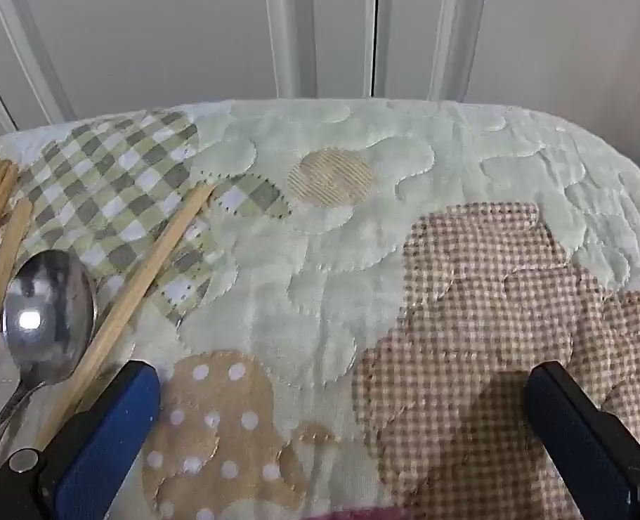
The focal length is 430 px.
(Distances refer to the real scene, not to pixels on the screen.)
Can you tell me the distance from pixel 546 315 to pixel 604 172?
0.079m

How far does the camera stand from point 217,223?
13.9cm

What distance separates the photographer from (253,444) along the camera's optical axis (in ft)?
0.334

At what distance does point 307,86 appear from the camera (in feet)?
1.415

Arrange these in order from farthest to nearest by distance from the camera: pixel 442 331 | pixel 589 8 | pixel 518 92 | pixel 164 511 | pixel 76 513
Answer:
pixel 518 92 → pixel 589 8 → pixel 442 331 → pixel 164 511 → pixel 76 513

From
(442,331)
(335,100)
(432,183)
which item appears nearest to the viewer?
(442,331)

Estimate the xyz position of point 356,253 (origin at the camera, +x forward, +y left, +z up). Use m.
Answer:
(0.131, -0.011, 0.002)

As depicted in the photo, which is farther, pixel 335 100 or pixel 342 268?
pixel 335 100

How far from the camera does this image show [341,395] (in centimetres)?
10.8

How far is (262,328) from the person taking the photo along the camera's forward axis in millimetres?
119

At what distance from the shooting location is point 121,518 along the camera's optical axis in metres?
0.091

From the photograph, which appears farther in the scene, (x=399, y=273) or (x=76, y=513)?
(x=399, y=273)

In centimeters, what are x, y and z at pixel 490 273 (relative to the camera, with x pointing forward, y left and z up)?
(12.4, -5.1, -0.4)

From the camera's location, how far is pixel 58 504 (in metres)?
0.059

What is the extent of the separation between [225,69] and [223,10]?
70 mm

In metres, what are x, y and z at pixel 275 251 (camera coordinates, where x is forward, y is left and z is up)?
(0.132, 0.014, 0.003)

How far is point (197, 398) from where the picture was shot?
0.109 meters

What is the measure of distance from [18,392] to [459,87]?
47.0cm

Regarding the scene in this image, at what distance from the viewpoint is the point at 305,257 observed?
0.429 ft

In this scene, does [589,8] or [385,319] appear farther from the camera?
[589,8]

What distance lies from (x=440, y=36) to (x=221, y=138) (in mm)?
321

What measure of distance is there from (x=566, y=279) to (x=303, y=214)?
0.087 metres

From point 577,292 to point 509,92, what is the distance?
401 mm
